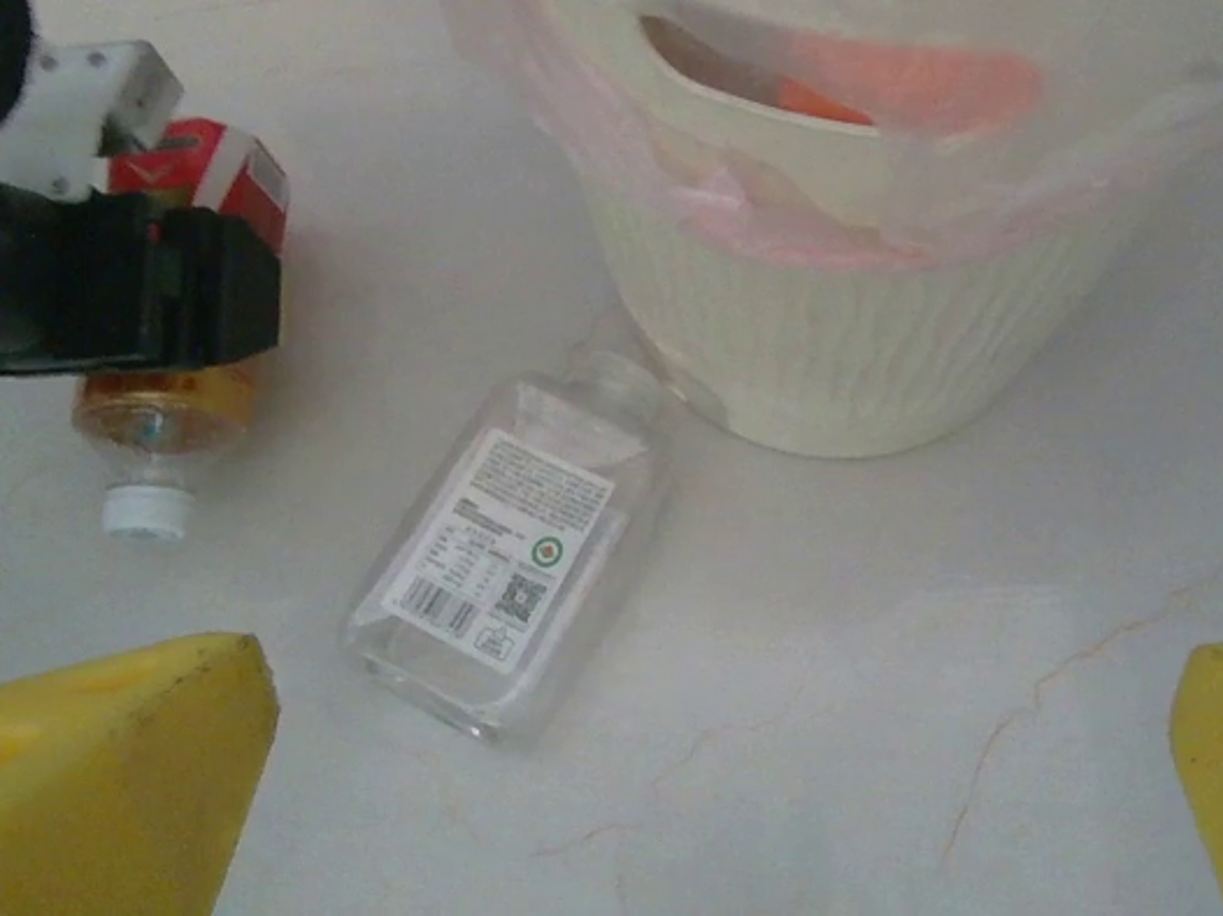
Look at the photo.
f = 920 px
Query: Given the white cap near 138,510, is the white label near 477,584 left or right of it in the image?
Result: Right.
Query: From this view, does the white label near 477,584 appear wider than 80 mm? (Y/N)
Result: N.
